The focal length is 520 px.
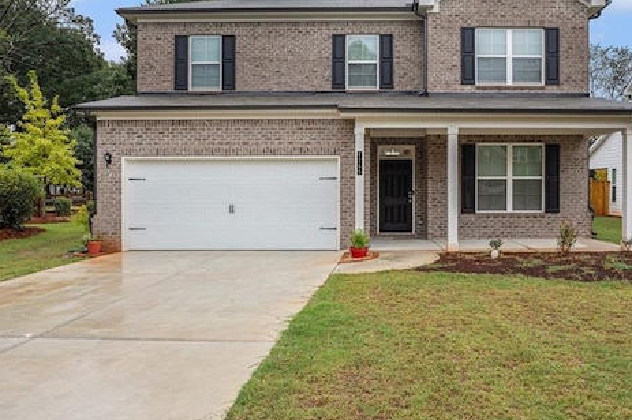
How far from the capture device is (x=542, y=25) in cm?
1296

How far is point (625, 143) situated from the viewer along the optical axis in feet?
36.8

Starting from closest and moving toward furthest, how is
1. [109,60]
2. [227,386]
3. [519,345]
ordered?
[227,386] → [519,345] → [109,60]

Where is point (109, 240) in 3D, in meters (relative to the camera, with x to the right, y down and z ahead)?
(-4.82, 0.71, 12.47)

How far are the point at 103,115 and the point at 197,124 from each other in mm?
2169

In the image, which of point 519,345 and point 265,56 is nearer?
point 519,345

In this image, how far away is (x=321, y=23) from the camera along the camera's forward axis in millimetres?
13823

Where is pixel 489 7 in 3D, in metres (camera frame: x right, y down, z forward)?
(4.39, -5.13, 12.97)

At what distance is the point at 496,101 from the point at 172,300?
8640mm

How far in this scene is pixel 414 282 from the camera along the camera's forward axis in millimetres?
8001

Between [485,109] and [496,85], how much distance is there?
267 centimetres

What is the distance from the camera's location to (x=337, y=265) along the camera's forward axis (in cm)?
1009

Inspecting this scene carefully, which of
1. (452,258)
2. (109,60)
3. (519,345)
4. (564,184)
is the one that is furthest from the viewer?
(109,60)

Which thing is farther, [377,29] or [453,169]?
[377,29]

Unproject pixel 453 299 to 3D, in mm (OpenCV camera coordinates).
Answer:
(1820, 1174, 6894)

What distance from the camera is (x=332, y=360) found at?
14.9 ft

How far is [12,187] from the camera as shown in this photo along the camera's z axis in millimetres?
15815

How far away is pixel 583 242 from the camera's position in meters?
12.5

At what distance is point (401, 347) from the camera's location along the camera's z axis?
4903 millimetres

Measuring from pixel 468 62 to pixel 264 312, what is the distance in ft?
31.0

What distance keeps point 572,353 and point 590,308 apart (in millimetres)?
1949

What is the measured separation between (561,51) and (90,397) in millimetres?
13151

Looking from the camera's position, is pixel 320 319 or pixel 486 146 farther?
pixel 486 146
